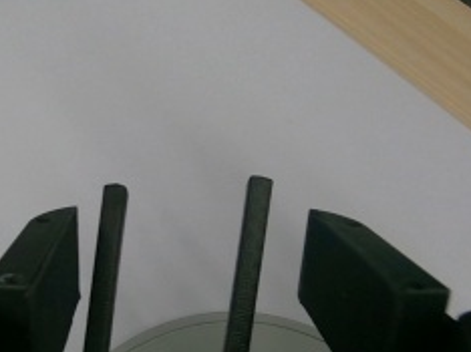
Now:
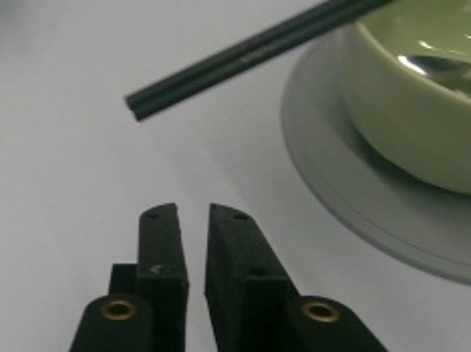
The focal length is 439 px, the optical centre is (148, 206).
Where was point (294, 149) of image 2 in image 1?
out of view
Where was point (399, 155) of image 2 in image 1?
out of view
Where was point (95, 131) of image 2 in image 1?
out of view
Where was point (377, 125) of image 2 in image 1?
out of view
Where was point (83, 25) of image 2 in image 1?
out of view
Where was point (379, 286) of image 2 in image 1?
out of view
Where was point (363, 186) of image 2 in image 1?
out of view
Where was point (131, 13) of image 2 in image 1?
out of view
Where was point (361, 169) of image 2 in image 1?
out of view
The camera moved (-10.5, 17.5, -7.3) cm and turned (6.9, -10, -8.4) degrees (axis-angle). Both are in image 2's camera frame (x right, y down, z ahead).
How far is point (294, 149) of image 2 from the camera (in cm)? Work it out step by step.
In image 1: out of view, so can't triangulate
Depth ~ 19.5 cm
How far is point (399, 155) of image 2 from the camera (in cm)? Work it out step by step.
In image 1: out of view, so can't triangulate
Depth ~ 15.7 cm
